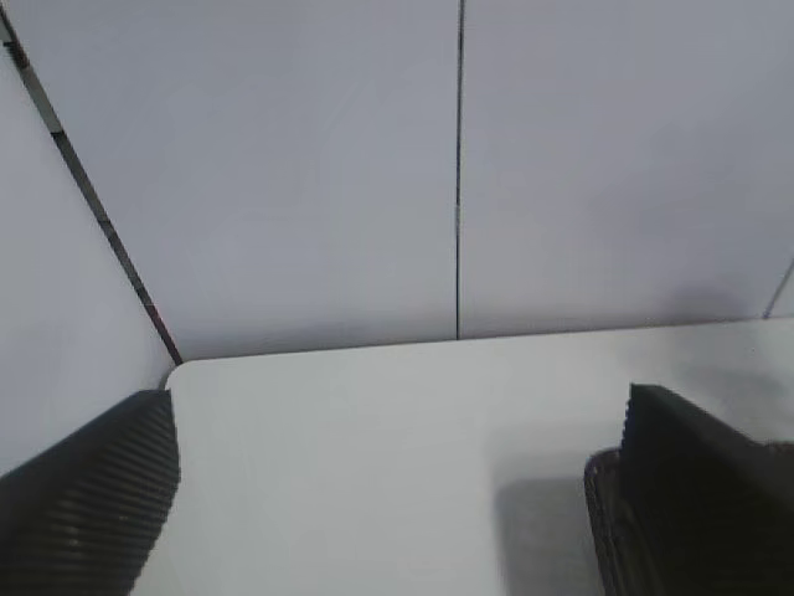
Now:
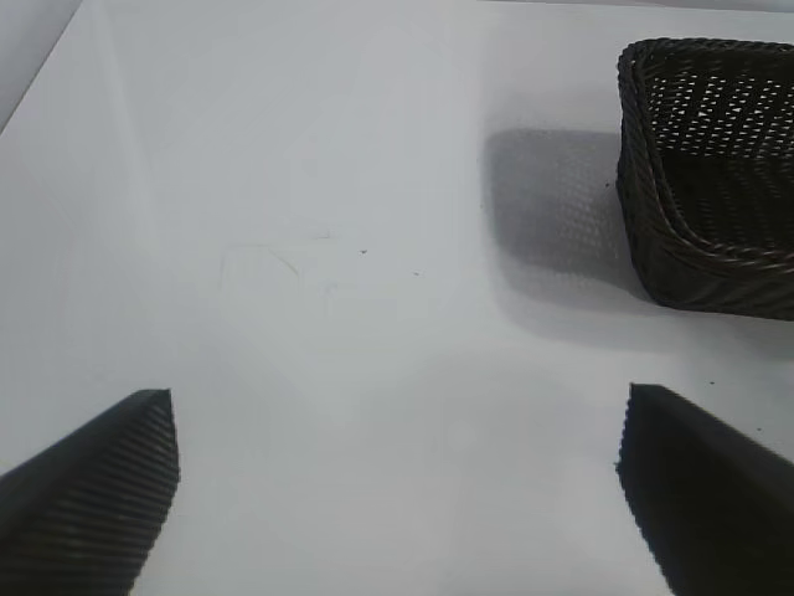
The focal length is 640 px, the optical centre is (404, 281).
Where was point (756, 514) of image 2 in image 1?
on the gripper
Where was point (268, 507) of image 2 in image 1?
out of view
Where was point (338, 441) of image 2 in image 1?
out of view
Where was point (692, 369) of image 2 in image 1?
hidden
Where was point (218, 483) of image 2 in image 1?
out of view
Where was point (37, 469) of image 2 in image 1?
on the gripper
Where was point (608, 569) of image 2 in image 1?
out of view
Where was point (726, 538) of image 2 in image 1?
on the gripper
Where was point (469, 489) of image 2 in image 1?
out of view
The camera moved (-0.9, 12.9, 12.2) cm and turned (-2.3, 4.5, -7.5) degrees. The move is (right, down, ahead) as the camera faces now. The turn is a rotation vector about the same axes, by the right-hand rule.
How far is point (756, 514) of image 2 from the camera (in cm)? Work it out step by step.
Match in image 1: it moves with the camera, so can't triangulate
Depth ≈ 8.3 cm
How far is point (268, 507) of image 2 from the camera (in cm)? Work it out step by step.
Match in image 1: out of view, so can't triangulate
Depth ≈ 35.1 cm
